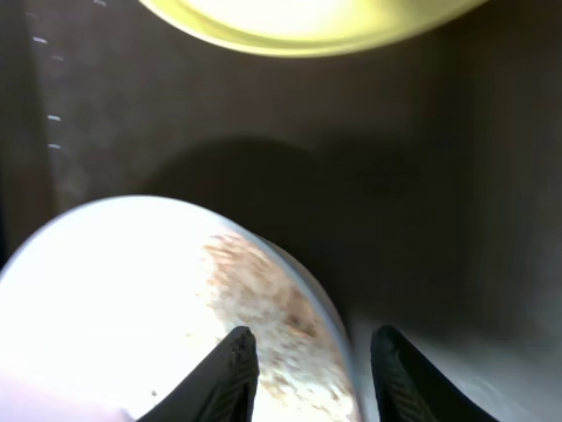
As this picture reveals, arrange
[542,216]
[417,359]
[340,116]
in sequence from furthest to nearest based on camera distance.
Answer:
[340,116] > [542,216] > [417,359]

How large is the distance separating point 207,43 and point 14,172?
9.8 cm

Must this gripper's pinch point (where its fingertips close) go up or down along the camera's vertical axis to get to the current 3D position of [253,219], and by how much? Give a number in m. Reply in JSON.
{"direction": "up", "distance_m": 0.031}

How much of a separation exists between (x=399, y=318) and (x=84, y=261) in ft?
0.362

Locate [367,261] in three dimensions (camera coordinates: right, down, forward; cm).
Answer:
(2.9, 1.7, 12.7)

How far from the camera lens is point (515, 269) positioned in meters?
0.112

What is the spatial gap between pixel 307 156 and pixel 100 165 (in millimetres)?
90

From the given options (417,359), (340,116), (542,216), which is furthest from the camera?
(340,116)

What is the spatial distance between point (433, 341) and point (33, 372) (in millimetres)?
136

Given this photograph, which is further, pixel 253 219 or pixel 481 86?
pixel 253 219

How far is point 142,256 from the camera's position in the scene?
142 mm

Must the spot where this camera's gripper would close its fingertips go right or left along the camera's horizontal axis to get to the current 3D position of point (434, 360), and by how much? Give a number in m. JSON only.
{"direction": "right", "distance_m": 0.044}

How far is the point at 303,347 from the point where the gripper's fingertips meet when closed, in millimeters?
36

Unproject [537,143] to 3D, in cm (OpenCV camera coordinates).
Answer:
(7.8, -2.1, 10.9)

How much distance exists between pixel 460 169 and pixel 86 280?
135 mm

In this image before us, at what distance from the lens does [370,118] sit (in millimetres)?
127

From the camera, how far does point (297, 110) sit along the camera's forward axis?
0.445 ft

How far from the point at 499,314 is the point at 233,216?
0.096 metres

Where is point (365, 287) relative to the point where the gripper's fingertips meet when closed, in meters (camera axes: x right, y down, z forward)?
(0.023, -0.008, 0.032)

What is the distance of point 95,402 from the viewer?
147 millimetres

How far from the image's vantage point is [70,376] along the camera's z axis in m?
0.143

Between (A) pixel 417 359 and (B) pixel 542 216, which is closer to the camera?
(A) pixel 417 359

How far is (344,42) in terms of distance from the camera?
117 mm

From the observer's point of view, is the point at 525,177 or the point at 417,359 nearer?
the point at 417,359

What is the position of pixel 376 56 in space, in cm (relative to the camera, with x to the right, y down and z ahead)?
(3.2, -5.2, 12.6)

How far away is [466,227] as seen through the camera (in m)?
0.116

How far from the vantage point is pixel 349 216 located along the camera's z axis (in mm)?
129
